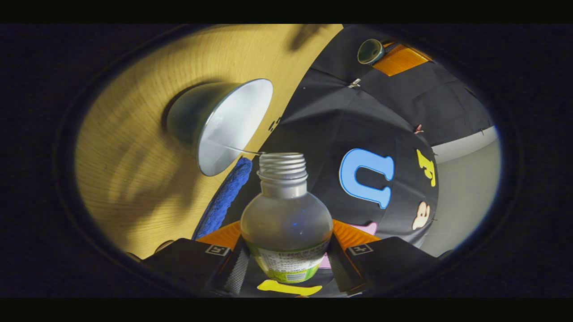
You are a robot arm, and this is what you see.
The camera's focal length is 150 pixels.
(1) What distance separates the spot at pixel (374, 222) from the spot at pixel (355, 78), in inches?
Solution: approximately 33.3 in
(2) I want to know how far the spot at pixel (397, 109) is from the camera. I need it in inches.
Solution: approximately 21.9 in
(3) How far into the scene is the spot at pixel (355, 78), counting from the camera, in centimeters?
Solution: approximately 58.2 cm
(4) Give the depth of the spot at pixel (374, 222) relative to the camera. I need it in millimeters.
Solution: approximately 492 mm
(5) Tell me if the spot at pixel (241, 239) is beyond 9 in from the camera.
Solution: no
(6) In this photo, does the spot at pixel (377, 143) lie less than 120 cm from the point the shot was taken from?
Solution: yes
